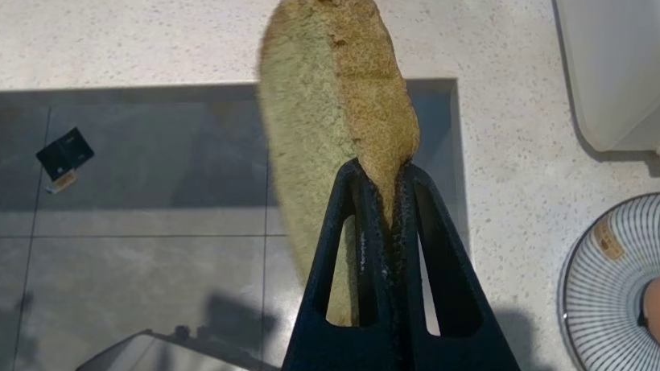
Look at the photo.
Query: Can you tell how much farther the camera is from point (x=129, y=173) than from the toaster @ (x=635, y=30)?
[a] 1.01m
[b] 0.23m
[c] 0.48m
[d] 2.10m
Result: [a]
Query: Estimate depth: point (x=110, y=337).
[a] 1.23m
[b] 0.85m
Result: [a]
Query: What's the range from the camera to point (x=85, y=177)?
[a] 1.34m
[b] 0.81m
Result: [a]
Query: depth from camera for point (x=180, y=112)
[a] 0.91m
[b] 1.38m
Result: [b]
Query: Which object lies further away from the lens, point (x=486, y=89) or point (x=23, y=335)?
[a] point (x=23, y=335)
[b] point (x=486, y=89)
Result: [a]
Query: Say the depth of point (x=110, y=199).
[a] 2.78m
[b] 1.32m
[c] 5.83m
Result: [b]
